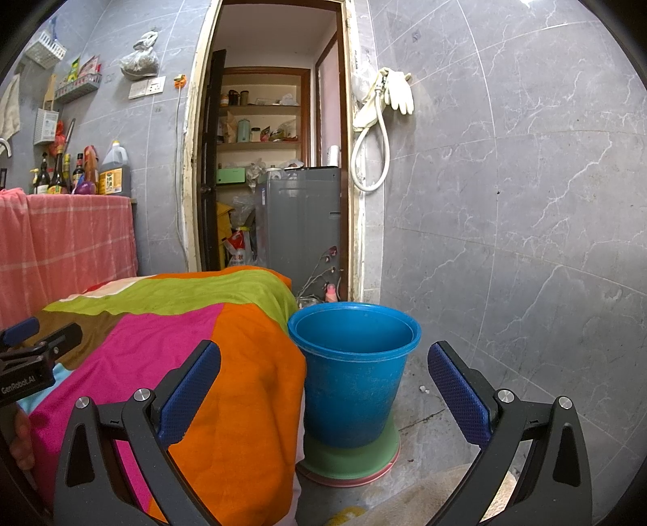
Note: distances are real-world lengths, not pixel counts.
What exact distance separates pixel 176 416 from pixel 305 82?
259.1cm

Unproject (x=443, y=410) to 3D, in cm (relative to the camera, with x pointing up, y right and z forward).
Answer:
(-49.1, 42.9, 69.7)

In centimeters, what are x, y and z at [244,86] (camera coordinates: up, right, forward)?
(177.0, -73.9, 184.0)

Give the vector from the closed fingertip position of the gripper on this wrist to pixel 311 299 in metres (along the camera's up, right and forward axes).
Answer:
(-0.125, -0.057, 1.232)

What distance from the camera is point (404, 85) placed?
2.304ft

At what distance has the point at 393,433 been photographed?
21.64 inches

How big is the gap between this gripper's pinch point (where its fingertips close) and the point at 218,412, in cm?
13.8

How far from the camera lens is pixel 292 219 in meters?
1.355

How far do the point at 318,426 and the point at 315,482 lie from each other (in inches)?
7.96

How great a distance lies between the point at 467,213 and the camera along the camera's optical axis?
61.8cm

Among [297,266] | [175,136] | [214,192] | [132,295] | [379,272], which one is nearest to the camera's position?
[132,295]

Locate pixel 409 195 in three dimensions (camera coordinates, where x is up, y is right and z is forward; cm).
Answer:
(28.7, 33.7, 88.2)

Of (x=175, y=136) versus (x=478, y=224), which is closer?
(x=478, y=224)

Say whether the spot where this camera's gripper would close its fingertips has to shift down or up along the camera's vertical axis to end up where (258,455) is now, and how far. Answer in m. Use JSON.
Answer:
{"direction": "down", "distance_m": 0.121}

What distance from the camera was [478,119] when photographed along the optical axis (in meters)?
0.492

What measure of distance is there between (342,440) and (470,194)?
2.349ft

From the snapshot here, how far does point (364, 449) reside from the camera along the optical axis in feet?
1.577

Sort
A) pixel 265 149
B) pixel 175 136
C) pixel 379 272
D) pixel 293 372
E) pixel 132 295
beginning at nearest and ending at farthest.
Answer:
1. pixel 293 372
2. pixel 132 295
3. pixel 175 136
4. pixel 379 272
5. pixel 265 149

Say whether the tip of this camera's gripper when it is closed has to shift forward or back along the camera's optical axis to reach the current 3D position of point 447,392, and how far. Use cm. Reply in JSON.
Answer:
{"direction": "back", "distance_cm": 4.4}

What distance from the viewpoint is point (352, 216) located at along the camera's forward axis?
42.59 inches

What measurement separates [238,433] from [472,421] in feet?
0.613

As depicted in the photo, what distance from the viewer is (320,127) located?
1.899 metres

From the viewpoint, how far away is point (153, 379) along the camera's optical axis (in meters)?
0.185

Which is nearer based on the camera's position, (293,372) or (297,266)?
(293,372)

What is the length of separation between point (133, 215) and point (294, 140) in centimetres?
171.4

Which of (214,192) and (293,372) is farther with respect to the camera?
(214,192)

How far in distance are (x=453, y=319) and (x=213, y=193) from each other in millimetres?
1643
